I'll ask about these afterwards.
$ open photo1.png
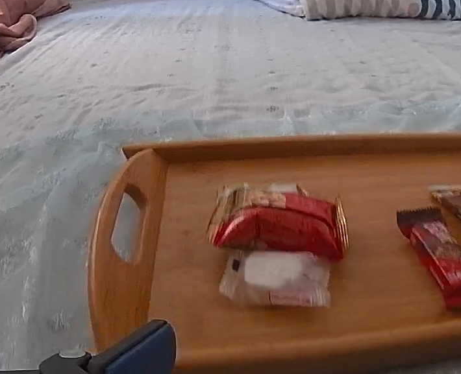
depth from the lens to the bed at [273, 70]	72 centimetres
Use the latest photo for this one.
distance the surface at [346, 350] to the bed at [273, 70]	56 centimetres
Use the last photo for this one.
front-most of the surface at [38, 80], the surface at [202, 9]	The surface at [38, 80]
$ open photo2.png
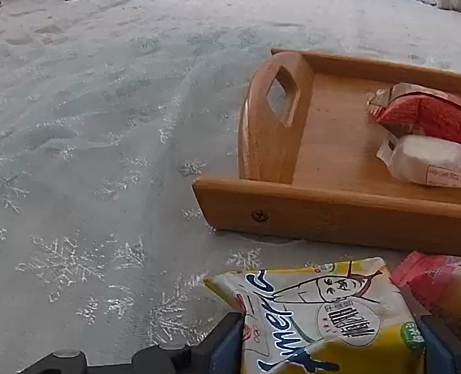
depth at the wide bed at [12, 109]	37 centimetres
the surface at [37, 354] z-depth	16 centimetres
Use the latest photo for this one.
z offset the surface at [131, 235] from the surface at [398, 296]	7 centimetres
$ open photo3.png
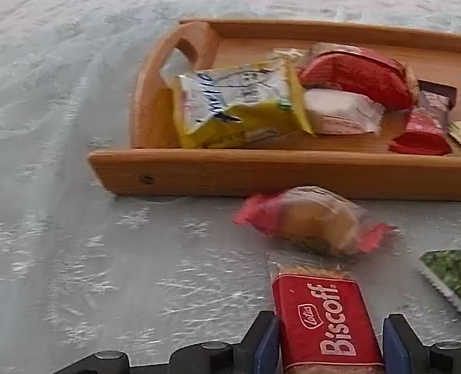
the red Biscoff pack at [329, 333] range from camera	14 centimetres
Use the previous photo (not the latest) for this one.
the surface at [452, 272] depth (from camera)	15 centimetres
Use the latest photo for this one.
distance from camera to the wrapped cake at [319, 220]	20 centimetres
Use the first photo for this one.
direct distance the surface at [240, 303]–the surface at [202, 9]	109 centimetres
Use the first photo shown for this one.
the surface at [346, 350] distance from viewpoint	23 centimetres
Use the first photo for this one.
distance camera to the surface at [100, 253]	28 centimetres
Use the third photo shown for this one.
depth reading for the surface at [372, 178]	24 centimetres
